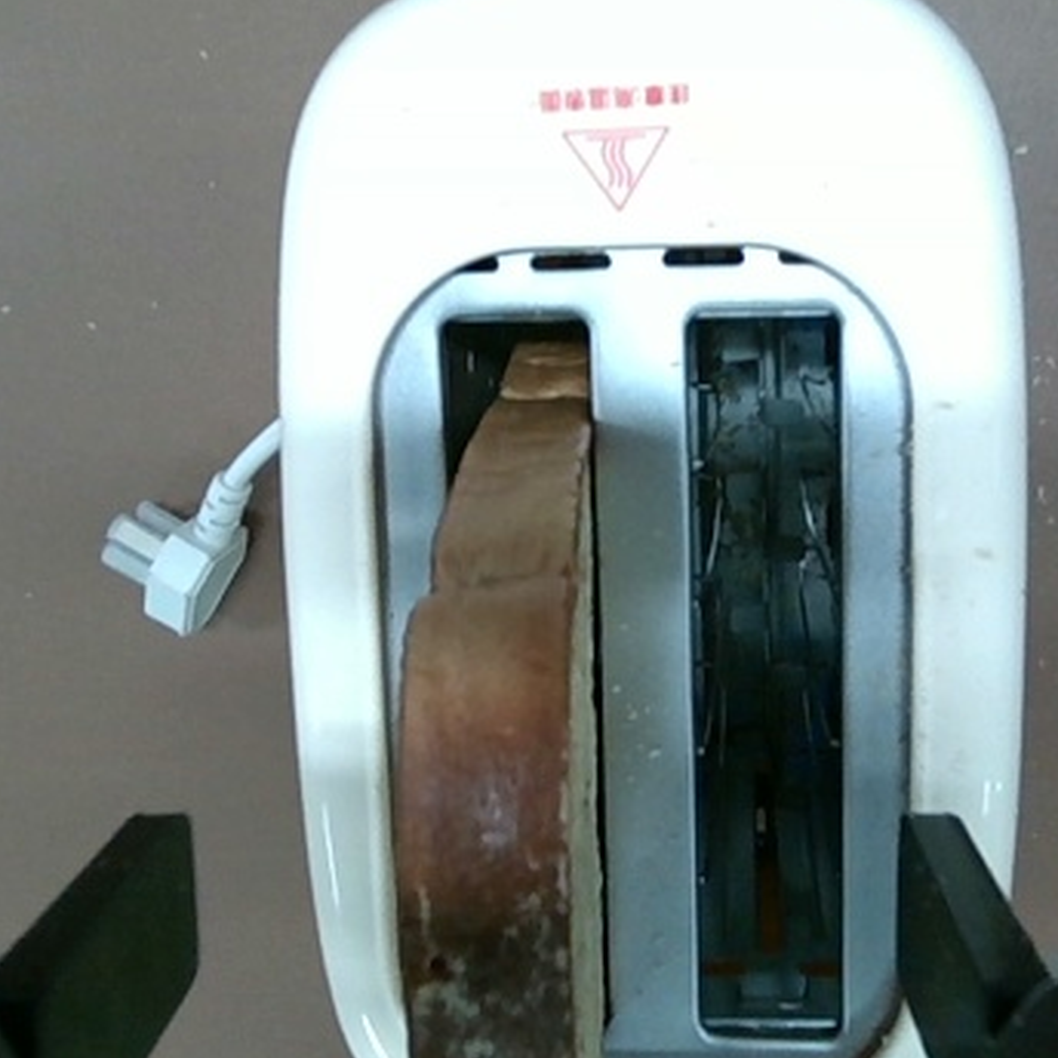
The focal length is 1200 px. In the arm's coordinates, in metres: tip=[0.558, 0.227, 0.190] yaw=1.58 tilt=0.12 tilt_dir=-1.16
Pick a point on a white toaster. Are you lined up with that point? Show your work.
White toaster: at (647, 99)
Going straight down, the gripper lands at: (550, 839)
Offset right in the picture ≈ 0.012 m
Offset up in the picture ≈ 0.104 m
Picture right, in the arm's axes = (cos(yaw), sin(yaw)) = (cos(1.58), sin(1.58)) = (-0.009, 1.000)
Picture up, in the arm's axes = (-sin(yaw), cos(yaw)) = (-1.000, -0.009)
Move = offset right · picture right + offset up · picture up = 0.012 · (-0.009, 1.000) + 0.104 · (-1.000, -0.009) = (-0.104, 0.011) m
Goal = tip + move = (0.558, 0.227) + (-0.104, 0.011) = (0.454, 0.238) m
Length of the move = √((-0.104)² + 0.011²) = 0.105 m
Lined up (within 0.02 m)? 0.105 ≥ 0.02, so no
